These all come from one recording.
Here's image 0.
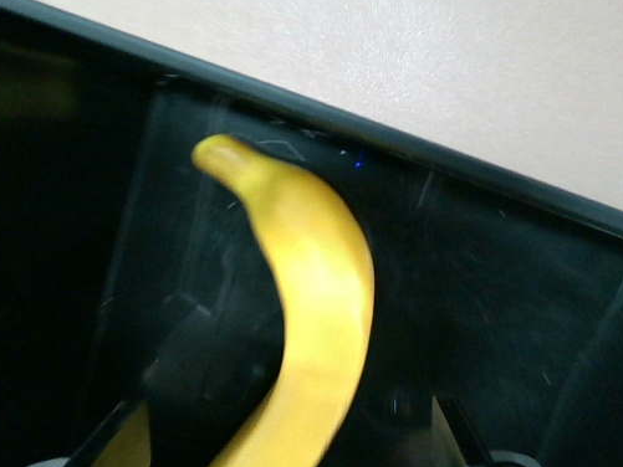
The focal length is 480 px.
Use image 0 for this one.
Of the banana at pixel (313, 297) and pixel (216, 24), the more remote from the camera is pixel (216, 24).
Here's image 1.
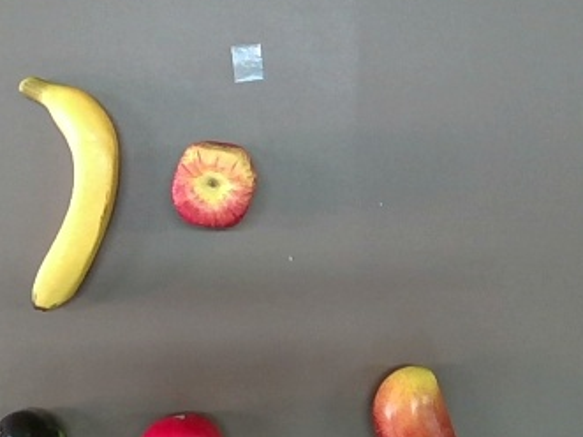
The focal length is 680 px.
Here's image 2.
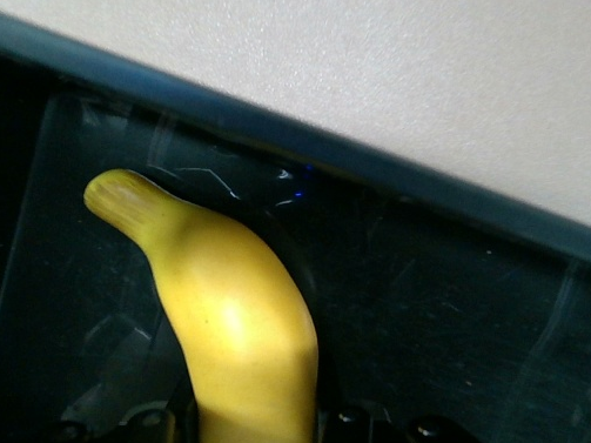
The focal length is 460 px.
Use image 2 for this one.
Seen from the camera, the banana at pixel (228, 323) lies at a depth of 12 cm.
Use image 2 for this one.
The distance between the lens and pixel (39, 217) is 16 cm.
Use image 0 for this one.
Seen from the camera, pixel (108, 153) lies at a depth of 19 cm.
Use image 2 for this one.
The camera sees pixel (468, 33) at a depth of 14 cm.
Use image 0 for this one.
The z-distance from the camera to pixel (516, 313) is 21 cm.
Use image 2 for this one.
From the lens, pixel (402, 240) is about 16 cm away.
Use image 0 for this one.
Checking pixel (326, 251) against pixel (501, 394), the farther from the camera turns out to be pixel (501, 394).
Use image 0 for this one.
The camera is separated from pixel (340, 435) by 24 cm.
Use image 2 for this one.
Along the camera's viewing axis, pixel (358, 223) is 16 cm out.
